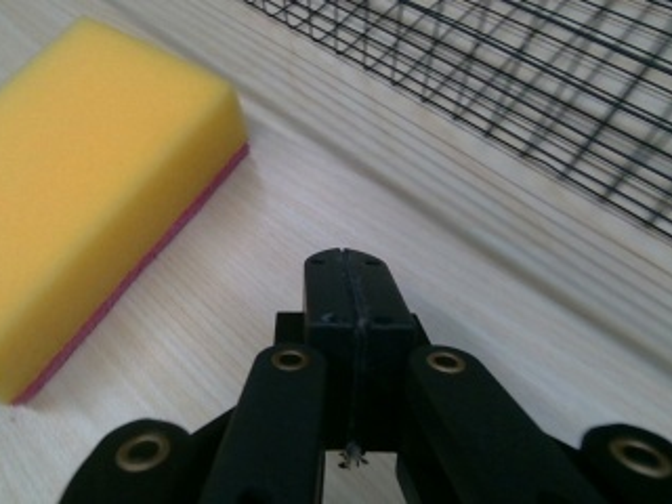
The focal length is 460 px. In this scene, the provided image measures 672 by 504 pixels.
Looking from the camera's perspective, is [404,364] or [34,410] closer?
[404,364]

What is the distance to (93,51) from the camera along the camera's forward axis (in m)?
0.143

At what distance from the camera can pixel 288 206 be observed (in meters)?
0.151

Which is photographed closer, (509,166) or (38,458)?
(38,458)

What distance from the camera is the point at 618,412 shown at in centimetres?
12.2

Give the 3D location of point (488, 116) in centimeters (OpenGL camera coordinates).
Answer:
(5.3, 4.7, -16.4)

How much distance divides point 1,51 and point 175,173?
0.135 m

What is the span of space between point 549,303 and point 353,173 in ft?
0.234

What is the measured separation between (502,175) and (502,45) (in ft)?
0.191

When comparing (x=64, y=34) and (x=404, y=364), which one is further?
(x=64, y=34)

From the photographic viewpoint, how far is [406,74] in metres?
0.162

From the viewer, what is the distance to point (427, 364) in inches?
2.81

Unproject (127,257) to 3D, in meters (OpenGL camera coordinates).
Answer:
(-0.063, -0.002, -0.132)

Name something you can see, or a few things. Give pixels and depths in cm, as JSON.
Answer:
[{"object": "sponge", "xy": [43, 200], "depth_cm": 12.1}]

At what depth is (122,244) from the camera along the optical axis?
12.8cm

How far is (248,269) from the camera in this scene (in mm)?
142

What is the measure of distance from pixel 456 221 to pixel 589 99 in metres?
0.068

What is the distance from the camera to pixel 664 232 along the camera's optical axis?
142 millimetres
